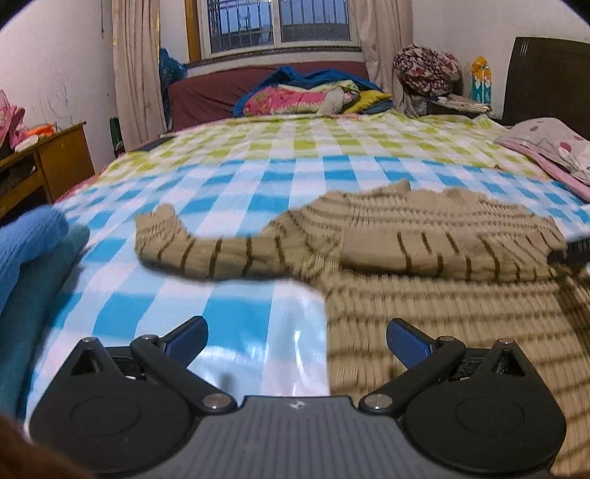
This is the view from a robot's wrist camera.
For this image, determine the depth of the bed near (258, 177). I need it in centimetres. Roughly 47.3 cm
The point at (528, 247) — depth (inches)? Roughly 9.5 in
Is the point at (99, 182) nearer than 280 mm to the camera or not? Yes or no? No
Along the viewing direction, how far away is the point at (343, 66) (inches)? Roughly 65.9 in
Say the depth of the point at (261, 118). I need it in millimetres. Roughly 1108 mm
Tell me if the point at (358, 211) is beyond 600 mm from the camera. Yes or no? No
